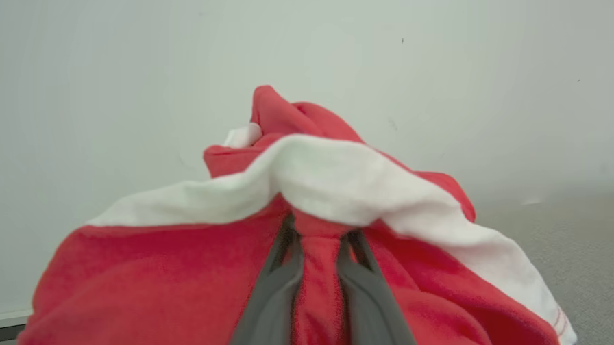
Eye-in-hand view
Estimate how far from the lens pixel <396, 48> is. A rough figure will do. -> 0.66 m
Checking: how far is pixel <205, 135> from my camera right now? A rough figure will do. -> 0.60 m
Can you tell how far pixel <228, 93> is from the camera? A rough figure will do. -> 0.59 m
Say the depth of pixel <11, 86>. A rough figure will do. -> 0.48 m
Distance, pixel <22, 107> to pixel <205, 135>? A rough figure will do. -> 0.27 m
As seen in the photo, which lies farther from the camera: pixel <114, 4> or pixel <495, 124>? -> pixel <495, 124>
